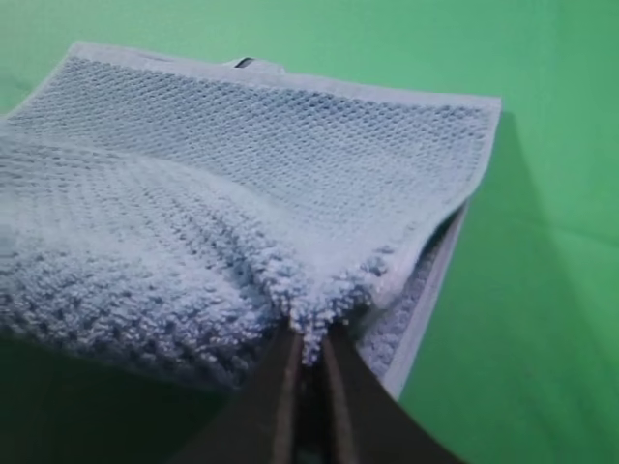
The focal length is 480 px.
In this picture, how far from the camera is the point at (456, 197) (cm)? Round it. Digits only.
32
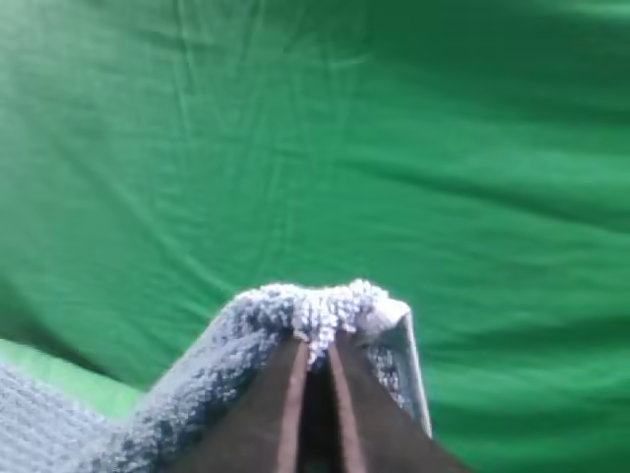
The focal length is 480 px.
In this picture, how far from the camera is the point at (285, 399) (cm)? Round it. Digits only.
8
